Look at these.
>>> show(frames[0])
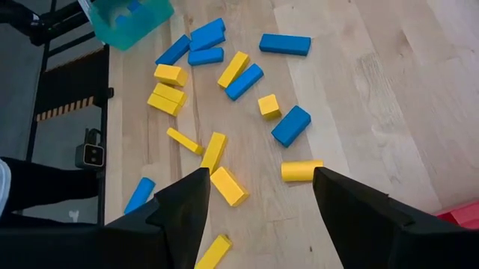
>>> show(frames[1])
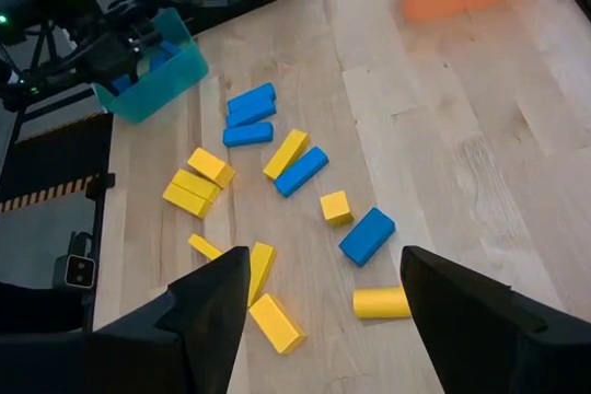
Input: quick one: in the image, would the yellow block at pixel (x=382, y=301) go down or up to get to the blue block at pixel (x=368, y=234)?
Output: up
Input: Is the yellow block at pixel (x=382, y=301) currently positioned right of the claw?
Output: yes
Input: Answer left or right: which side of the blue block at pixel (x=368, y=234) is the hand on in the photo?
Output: left
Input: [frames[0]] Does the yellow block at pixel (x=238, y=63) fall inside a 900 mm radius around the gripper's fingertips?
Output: yes
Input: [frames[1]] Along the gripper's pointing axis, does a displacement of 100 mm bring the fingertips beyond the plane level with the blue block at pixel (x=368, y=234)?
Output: no
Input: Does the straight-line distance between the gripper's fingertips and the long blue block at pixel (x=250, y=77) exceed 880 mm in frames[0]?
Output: no
